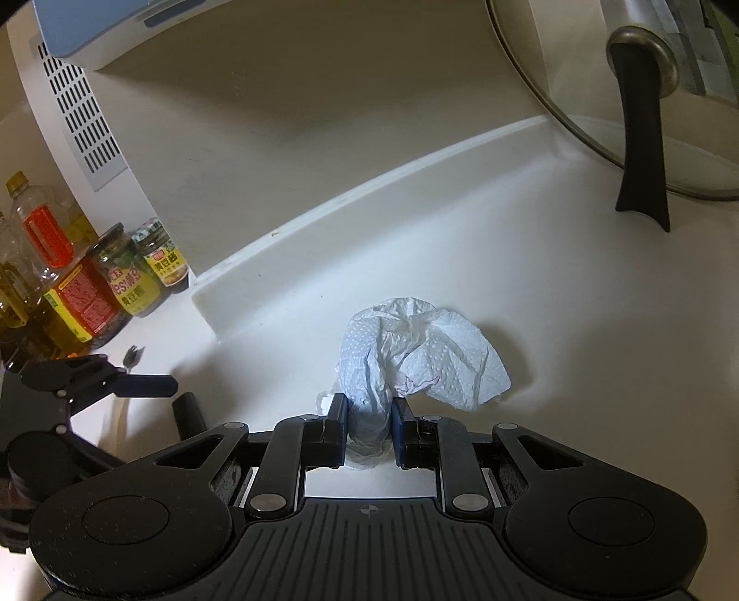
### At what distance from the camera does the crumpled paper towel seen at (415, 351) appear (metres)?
0.139

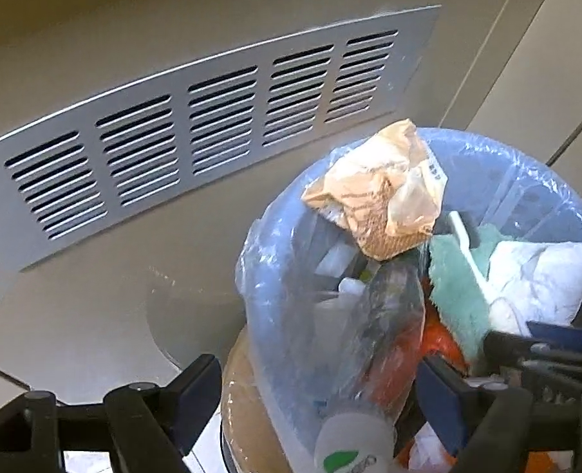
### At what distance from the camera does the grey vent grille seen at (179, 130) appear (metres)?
0.190

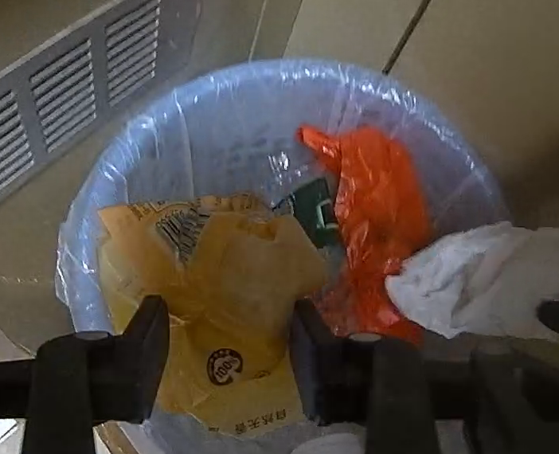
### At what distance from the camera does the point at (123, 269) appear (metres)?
0.158

